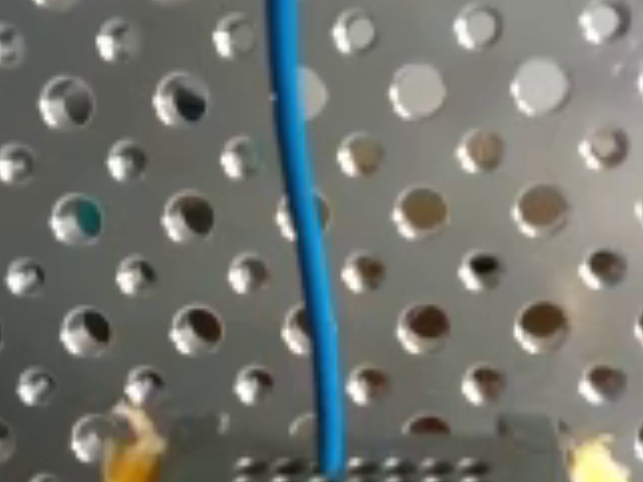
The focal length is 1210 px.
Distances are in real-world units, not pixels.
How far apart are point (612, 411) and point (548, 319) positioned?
1.9cm

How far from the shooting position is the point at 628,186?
199mm

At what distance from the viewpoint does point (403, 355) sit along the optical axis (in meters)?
0.207

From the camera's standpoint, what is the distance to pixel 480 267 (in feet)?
0.679

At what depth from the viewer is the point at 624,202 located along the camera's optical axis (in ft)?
0.653

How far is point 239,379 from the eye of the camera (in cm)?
21.2

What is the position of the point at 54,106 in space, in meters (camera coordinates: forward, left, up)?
(0.210, 0.046, 0.023)

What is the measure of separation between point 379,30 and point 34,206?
67mm

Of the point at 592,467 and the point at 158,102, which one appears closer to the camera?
the point at 592,467

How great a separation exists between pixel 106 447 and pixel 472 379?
67 mm

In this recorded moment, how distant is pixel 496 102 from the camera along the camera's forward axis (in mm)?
200

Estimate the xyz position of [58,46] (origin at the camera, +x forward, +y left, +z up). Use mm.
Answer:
(208, 44, 33)

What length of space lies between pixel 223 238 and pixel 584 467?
0.320ft

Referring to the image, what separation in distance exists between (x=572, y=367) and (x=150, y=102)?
0.085 meters

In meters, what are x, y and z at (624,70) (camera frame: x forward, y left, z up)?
(0.196, -0.049, 0.027)

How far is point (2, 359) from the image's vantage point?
0.217 metres

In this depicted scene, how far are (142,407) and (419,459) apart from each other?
0.342 feet

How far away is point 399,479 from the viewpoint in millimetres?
117

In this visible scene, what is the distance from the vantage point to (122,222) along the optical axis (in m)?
0.211
